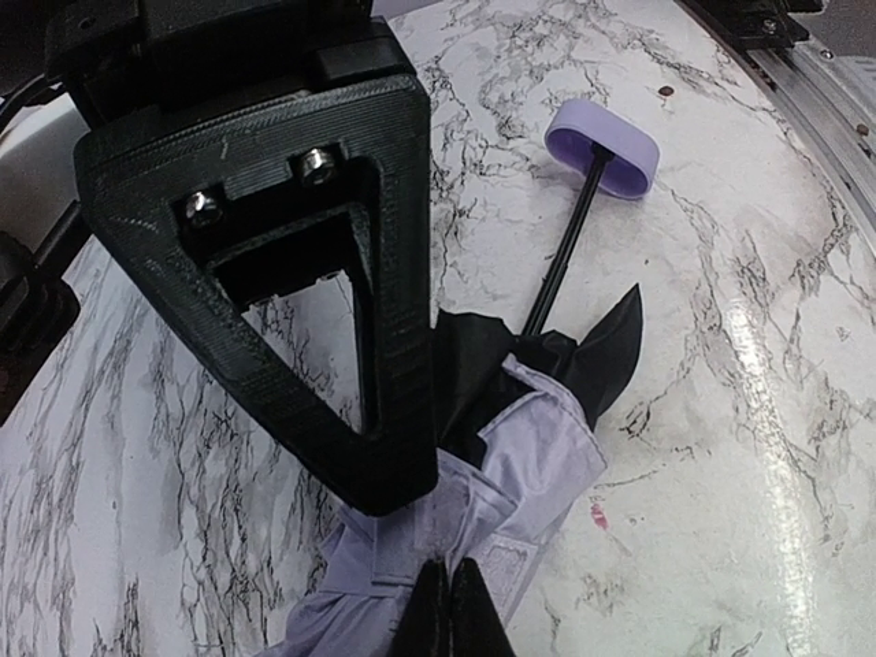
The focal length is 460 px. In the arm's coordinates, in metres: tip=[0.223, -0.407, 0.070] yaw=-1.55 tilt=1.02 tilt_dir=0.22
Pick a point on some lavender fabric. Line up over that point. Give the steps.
Lavender fabric: pixel (497, 516)
Where the gripper would land: (508, 582)
Gap right in the image ≈ 0.011 m (measured in the arm's xy plane; from this camera angle, the point appears left of the landing spot)
Gap up in the image ≈ 0.015 m
Image right, in the arm's axes = (cos(yaw), sin(yaw)) = (cos(-1.55), sin(-1.55)) = (0.021, -1.000)
Image up, in the arm's axes = (-sin(yaw), cos(yaw)) = (1.000, 0.021)
Move = gap right × image right + gap up × image up = 0.011 × (0.021, -1.000) + 0.015 × (1.000, 0.021) = (0.015, -0.011) m
New position = tip + move = (0.223, -0.407) + (0.015, -0.011) = (0.238, -0.418) m
Distance to move = √(0.015² + (-0.011)²) = 0.019 m
Lined up before moving (within 0.02 m)? 0.019 < 0.02, so yes
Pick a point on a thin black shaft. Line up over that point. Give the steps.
Thin black shaft: pixel (604, 156)
Where the gripper would land: (508, 582)
Gap right in the image ≈ 0.064 m
Gap up in the image ≈ 0.162 m
Image right, in the arm's axes = (cos(yaw), sin(yaw)) = (cos(-1.55), sin(-1.55)) = (0.021, -1.000)
Image up, in the arm's axes = (-sin(yaw), cos(yaw)) = (1.000, 0.021)
Move = gap right × image right + gap up × image up = 0.064 × (0.021, -1.000) + 0.162 × (1.000, 0.021) = (0.163, -0.061) m
New position = tip + move = (0.223, -0.407) + (0.163, -0.061) = (0.386, -0.468) m
Distance to move = √(0.163² + (-0.061)²) = 0.174 m
Lined up before moving (within 0.02 m)? 0.174 ≥ 0.02, so no
